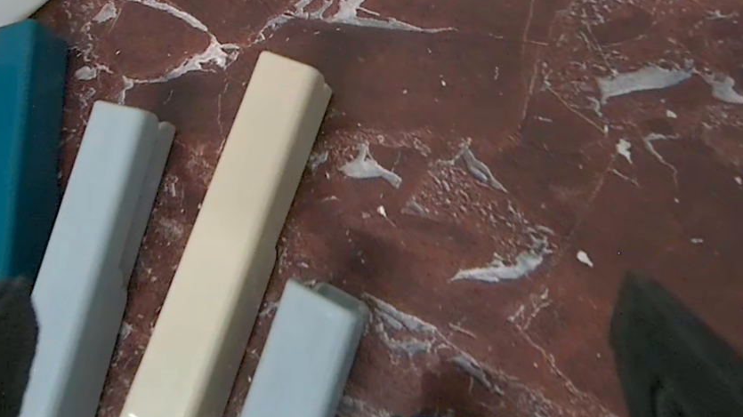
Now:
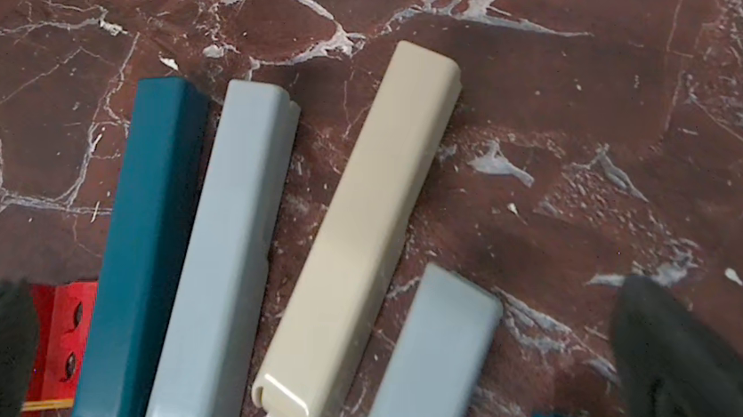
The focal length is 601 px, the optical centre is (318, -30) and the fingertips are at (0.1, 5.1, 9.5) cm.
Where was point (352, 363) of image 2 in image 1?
[223, 387]
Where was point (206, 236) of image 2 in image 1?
[63, 272]
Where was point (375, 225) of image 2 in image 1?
[237, 243]
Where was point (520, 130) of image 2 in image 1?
[388, 130]
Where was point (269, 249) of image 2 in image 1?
[131, 277]
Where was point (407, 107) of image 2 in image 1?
[269, 118]
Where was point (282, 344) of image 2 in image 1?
[145, 375]
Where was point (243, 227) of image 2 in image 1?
[95, 256]
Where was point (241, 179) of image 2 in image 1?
[97, 206]
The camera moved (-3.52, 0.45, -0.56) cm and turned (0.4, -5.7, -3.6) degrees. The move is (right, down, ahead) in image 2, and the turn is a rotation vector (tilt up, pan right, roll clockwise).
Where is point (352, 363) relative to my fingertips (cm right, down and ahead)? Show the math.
Match in image 1: (223, 387)
Lens distortion: small
Without the rotation = (223, 387) rotated by (-0.4, 5.7, 3.6) degrees = (257, 383)
Disparity in x = 257 - 352 = -95 px
Pixels from centre = 257 - 318 = -61 px
Depth = (focal length * move right - pixels from centre * move ahead) / disparity = (601 * (-3.52) - (-61) * (-0.56)) / (-95) = (-2115.52 - 34.16) / (-95) = -2149.68 / (-95) = 22.6 cm
Right of the camera: about 1.3 cm
Down from the camera: about 13.8 cm
Offset = (right, down, depth) - fingertips = (1.3, 13.8, 22.6) - (0.1, 5.1, 9.5) = (1.2, 8.7, 13.1) cm
Between the fingers? no
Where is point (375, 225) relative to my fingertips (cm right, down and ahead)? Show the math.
Match in image 1: (237, 243)
Lens distortion: small
Without the rotation = (237, 243) rotated by (-0.4, 5.7, 3.6) degrees = (280, 242)
Disparity in x = 280 - 375 = -95 px
Pixels from centre = 280 - 318 = -38 px
Depth = (focal length * move right - pixels from centre * move ahead) / disparity = (601 * (-3.52) - (-38) * (-0.56)) / (-95) = (-2115.52 - 21.28) / (-95) = -2136.8 / (-95) = 22.5 cm
Right of the camera: about 2.2 cm
Down from the camera: about 8.9 cm
Offset = (right, down, depth) - fingertips = (2.2, 8.9, 22.5) - (0.1, 5.1, 9.5) = (2.1, 3.8, 13.0) cm
Between the fingers? no
